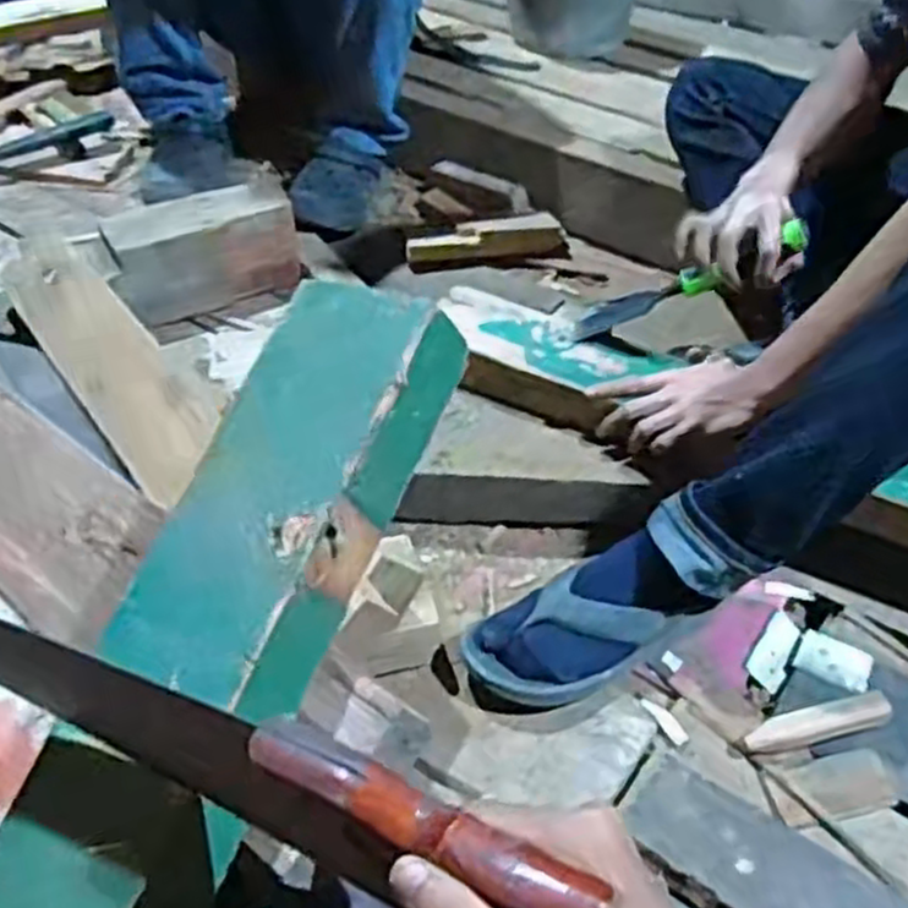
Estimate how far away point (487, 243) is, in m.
1.32
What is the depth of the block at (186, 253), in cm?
121.9
